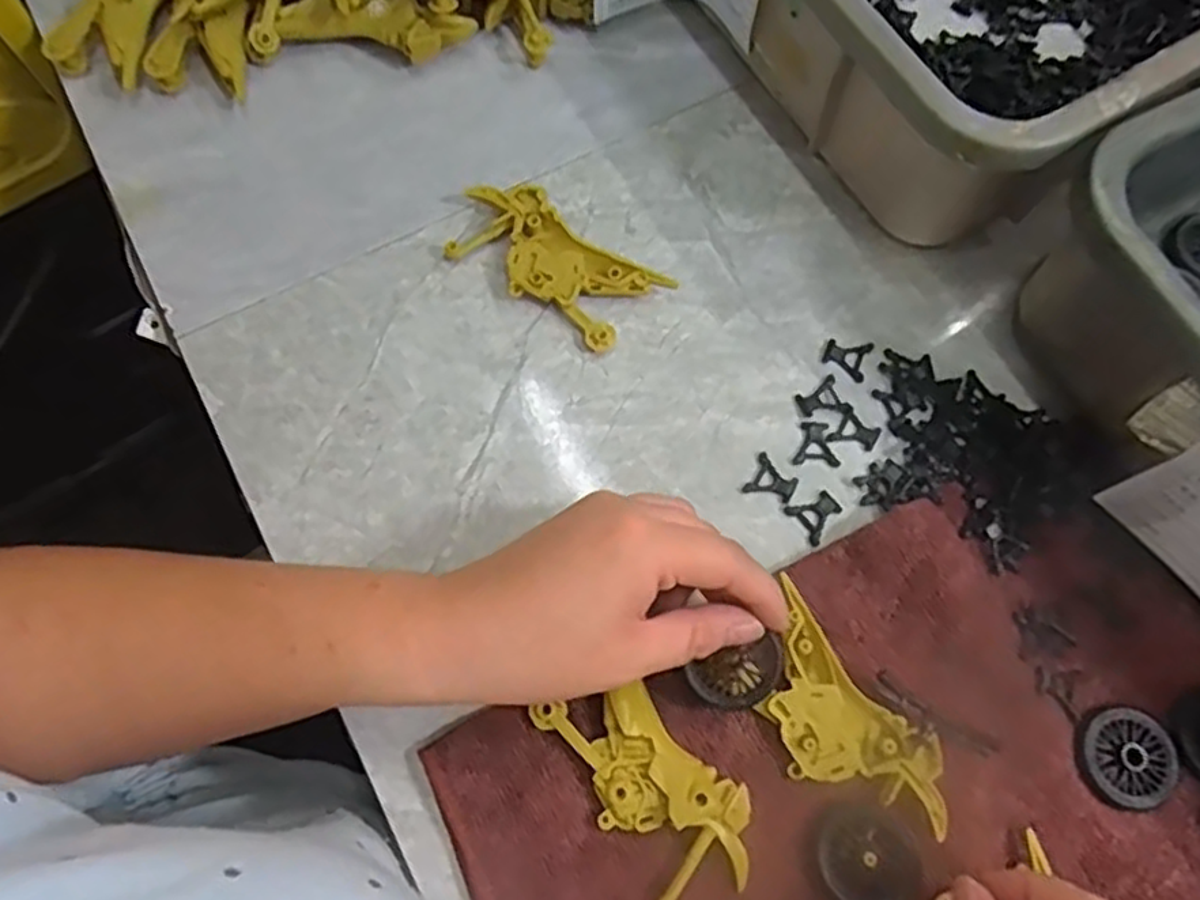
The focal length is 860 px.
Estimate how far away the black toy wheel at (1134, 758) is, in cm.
33.2
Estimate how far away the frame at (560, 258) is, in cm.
40.5
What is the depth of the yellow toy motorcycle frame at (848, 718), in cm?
33.3
